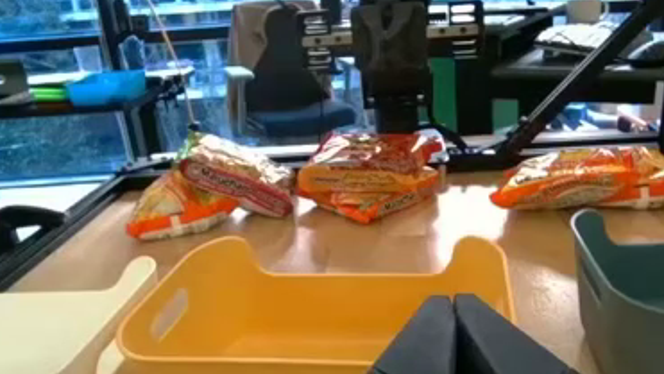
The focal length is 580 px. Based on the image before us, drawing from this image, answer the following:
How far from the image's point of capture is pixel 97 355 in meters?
0.313

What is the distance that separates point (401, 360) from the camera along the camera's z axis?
7.6 centimetres

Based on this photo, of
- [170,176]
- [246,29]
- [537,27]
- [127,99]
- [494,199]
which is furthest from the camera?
[246,29]

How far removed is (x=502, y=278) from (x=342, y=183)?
30.8 centimetres

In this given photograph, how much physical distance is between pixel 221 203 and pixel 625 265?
1.355 feet

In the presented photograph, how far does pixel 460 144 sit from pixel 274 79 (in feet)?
8.243

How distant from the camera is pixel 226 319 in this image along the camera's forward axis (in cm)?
39.9

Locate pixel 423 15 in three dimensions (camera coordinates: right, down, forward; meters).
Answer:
(0.087, -0.161, 0.547)

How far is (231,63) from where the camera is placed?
10.602 ft

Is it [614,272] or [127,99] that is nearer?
[614,272]

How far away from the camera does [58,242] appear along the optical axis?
63.1 centimetres

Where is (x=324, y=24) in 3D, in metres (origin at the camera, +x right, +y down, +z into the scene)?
(-0.006, -0.166, 0.606)

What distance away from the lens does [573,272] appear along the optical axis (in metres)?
0.466

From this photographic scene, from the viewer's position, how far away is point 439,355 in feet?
0.250

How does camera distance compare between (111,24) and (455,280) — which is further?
(111,24)

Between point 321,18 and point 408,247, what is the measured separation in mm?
253

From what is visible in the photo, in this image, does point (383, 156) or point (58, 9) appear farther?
point (58, 9)

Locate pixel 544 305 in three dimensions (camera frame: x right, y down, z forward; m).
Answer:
(0.162, 0.090, 0.423)

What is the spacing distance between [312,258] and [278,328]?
0.472 ft

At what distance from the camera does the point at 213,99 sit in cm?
342.0

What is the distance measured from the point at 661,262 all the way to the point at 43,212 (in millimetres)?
593

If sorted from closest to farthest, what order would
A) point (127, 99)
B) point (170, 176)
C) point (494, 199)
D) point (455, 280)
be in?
point (455, 280)
point (494, 199)
point (170, 176)
point (127, 99)

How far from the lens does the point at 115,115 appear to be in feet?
11.333
